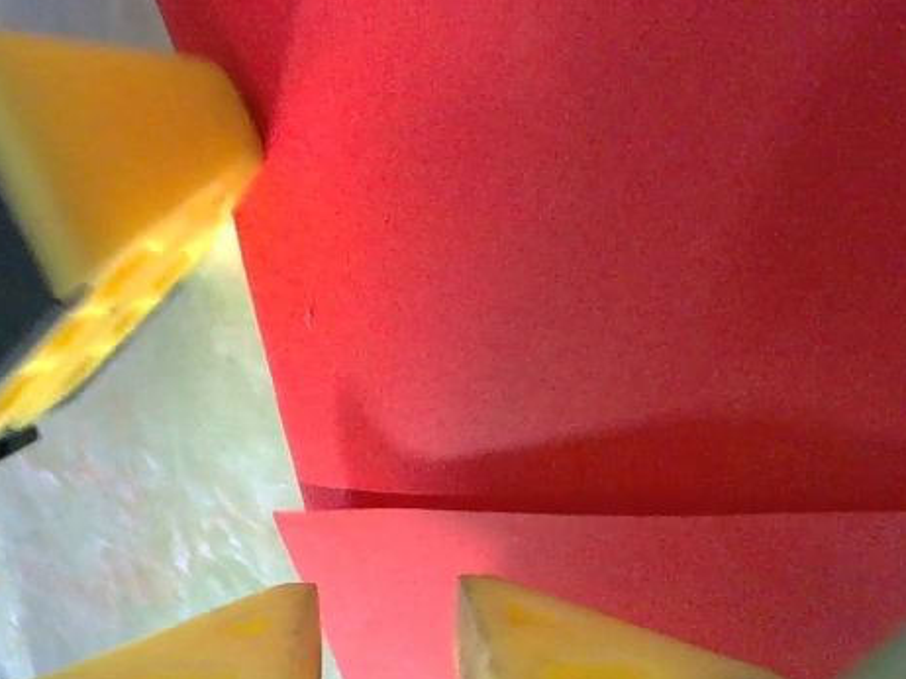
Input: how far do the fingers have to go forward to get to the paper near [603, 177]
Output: 0.009 m
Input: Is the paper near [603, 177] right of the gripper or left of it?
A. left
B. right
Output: B.
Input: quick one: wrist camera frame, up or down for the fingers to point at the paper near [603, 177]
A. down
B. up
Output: B.
